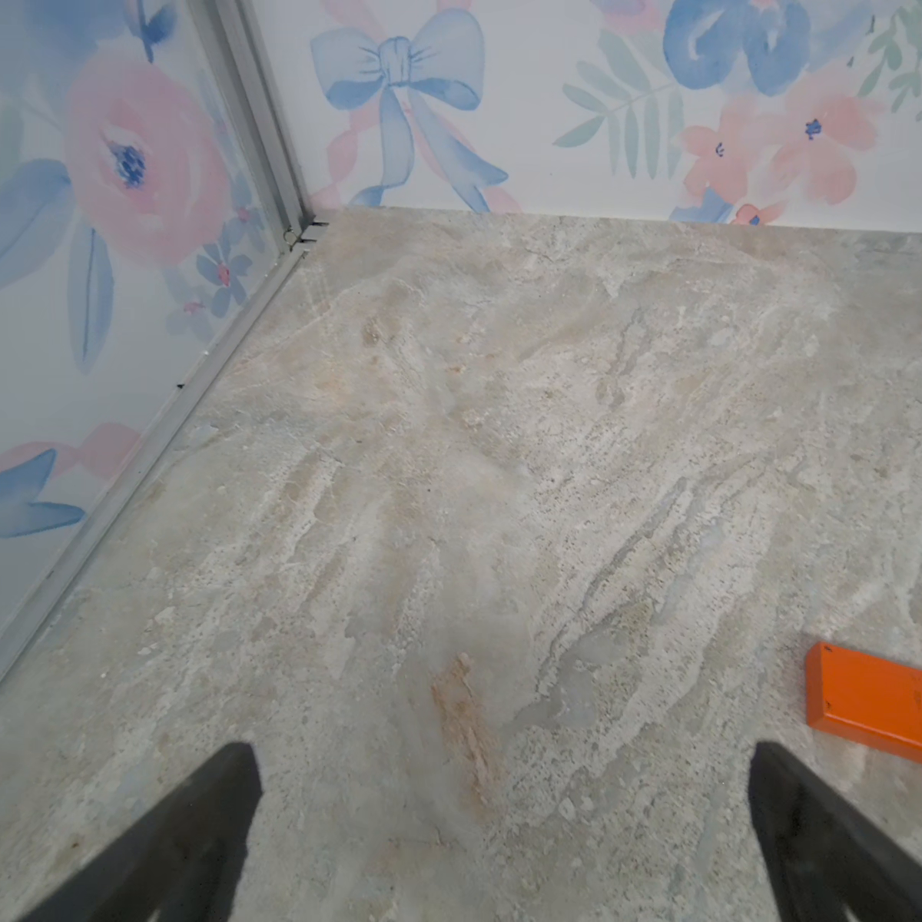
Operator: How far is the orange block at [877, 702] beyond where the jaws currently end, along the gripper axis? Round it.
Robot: 7 cm
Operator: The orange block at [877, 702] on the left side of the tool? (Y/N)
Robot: N
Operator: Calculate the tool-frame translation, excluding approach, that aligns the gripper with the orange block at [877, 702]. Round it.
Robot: 14 cm to the right, 7 cm down
